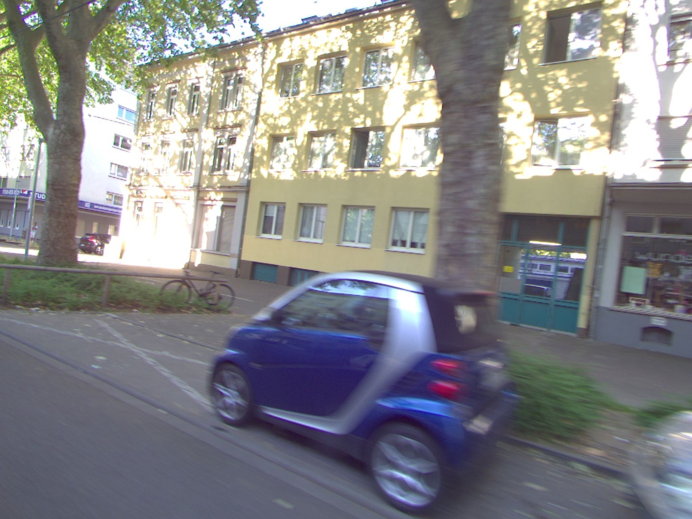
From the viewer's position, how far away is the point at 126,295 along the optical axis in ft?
30.6

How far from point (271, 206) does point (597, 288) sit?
606 inches

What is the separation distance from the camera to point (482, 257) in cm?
507

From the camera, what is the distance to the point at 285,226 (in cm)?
2132

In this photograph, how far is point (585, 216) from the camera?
13.9m

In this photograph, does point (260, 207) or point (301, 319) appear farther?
point (260, 207)

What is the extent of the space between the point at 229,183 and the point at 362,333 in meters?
21.3

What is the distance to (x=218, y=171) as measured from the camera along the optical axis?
2567 cm

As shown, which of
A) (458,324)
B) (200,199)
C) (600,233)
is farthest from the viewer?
(200,199)

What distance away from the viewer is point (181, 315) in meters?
9.34

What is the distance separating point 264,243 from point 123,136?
30.1 metres

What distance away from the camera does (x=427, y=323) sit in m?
2.94

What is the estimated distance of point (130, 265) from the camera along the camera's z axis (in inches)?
953

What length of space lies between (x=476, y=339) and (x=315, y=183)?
18.1 m

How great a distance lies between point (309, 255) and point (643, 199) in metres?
13.4

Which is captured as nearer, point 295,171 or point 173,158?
point 295,171

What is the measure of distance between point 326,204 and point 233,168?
23.2 ft

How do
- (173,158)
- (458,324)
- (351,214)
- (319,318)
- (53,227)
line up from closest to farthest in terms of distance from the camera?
(458,324) → (319,318) → (53,227) → (351,214) → (173,158)

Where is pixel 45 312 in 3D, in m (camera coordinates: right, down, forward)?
(-5.64, 0.96, 8.25)

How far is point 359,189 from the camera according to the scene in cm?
1904

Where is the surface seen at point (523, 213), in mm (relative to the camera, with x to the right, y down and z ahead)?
(6356, -1586, 15009)

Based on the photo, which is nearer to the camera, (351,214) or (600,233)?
(600,233)

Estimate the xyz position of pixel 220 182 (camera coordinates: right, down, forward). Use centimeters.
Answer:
(-707, -419, 2462)
